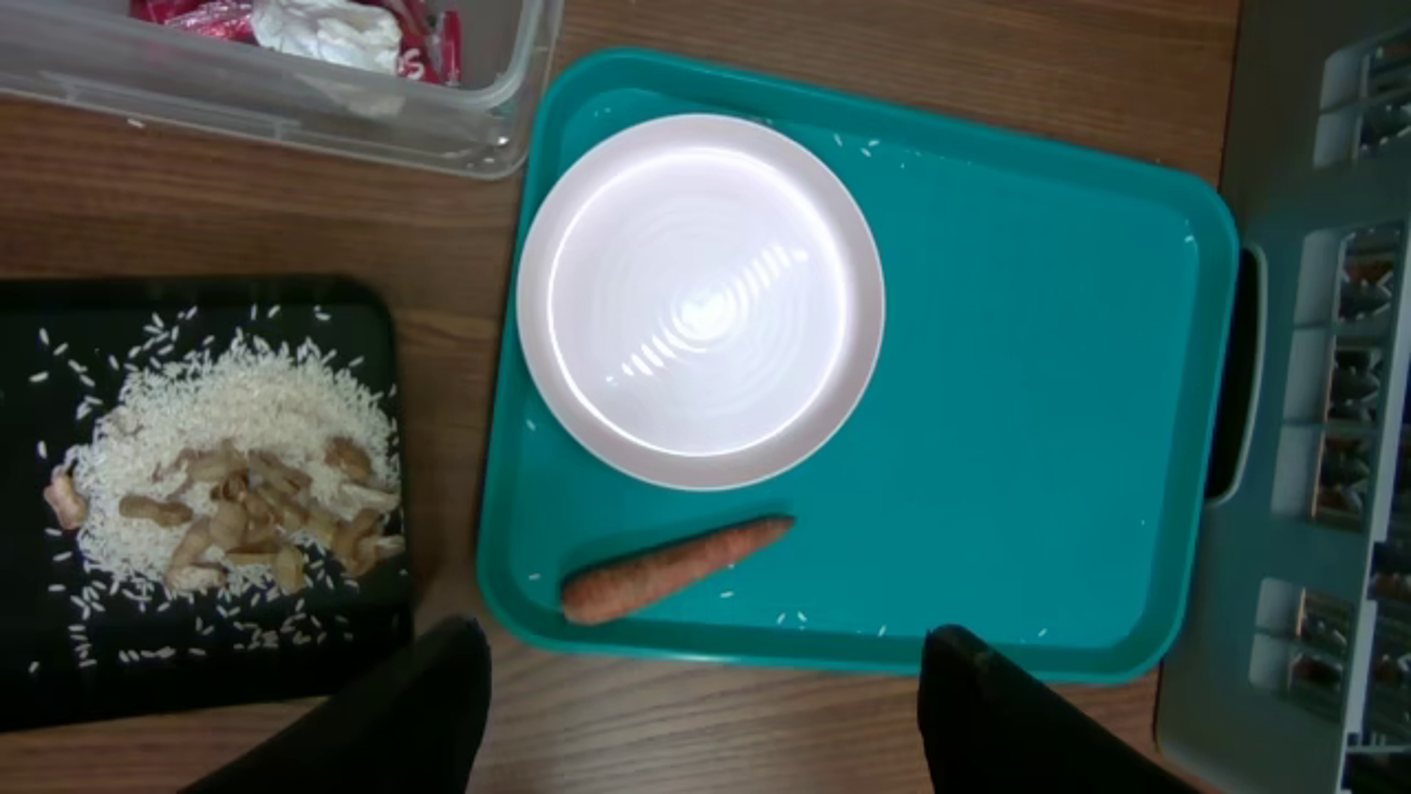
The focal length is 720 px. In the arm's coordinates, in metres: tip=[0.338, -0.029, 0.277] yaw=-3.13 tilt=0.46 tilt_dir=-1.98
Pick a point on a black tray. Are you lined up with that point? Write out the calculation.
Black tray: at (91, 312)
Going straight down, the gripper lands at: (597, 446)
Error right in the picture ≈ -0.227 m
Error up in the picture ≈ 0.063 m
Picture right, in the arm's axes = (cos(yaw), sin(yaw)) = (cos(-3.13), sin(-3.13)) = (-1.000, -0.012)
Picture up, in the arm's axes = (-sin(yaw), cos(yaw)) = (0.012, -1.000)
Move = error right × picture right + error up × picture up = -0.227 × (-1.000, -0.012) + 0.063 × (0.012, -1.000) = (0.228, -0.060) m
New position = tip + move = (0.338, -0.029) + (0.228, -0.060) = (0.566, -0.089) m
Length of the move = √(0.228² + (-0.060)²) = 0.236 m
Lined up (within 0.02 m)? 0.236 ≥ 0.02, so no
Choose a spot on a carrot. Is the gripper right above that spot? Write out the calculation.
Carrot: at (620, 587)
Going straight down, the gripper lands at: (597, 446)
Error right in the picture ≈ 0.011 m
Error up in the picture ≈ -0.070 m
Picture right, in the arm's axes = (cos(yaw), sin(yaw)) = (cos(-3.13), sin(-3.13)) = (-1.000, -0.012)
Picture up, in the arm's axes = (-sin(yaw), cos(yaw)) = (0.012, -1.000)
Move = error right × picture right + error up × picture up = 0.011 × (-1.000, -0.012) + (-0.070) × (0.012, -1.000) = (-0.012, 0.070) m
New position = tip + move = (0.338, -0.029) + (-0.012, 0.070) = (0.326, 0.041) m
Length of the move = √((-0.012)² + 0.070²) = 0.071 m
Lined up (within 0.02 m)? 0.071 ≥ 0.02, so no
